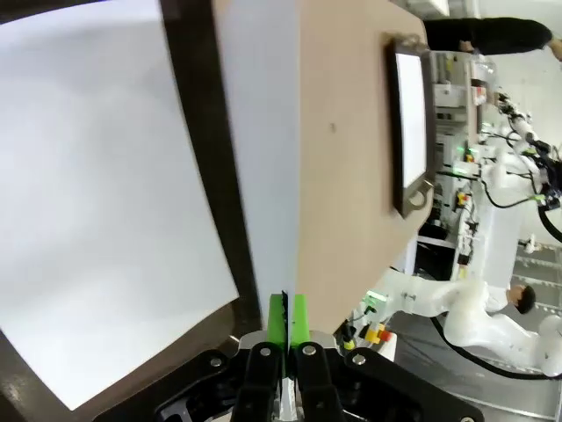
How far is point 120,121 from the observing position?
209 mm

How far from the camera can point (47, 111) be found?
0.165m

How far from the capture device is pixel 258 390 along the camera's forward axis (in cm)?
8.5

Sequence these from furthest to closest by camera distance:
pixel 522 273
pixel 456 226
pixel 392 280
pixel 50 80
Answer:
1. pixel 522 273
2. pixel 456 226
3. pixel 392 280
4. pixel 50 80

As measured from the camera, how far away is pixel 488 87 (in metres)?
1.894

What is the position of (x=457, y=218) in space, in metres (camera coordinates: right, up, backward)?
(1.397, -0.030, -2.253)

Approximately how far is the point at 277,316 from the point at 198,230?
6.86 inches

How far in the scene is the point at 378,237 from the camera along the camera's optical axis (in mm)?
627

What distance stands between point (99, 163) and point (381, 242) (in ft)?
1.871

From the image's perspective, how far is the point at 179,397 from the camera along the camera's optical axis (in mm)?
85

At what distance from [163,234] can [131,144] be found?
8.0cm

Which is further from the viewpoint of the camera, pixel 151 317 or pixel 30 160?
pixel 151 317

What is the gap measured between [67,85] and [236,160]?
0.153m

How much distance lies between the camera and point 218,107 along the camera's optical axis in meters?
0.255

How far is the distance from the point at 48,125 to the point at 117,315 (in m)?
0.158

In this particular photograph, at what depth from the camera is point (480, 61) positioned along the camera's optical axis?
5.938 feet

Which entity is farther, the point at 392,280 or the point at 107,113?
the point at 392,280

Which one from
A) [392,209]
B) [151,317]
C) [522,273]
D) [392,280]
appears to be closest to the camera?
[151,317]

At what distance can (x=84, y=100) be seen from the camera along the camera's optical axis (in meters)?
0.184

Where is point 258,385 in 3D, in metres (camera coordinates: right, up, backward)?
(-0.007, -0.052, -0.088)

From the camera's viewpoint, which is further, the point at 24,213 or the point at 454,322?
the point at 454,322

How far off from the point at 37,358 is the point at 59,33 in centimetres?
23.9

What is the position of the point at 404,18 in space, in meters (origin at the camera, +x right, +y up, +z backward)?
(0.290, 0.461, -0.606)
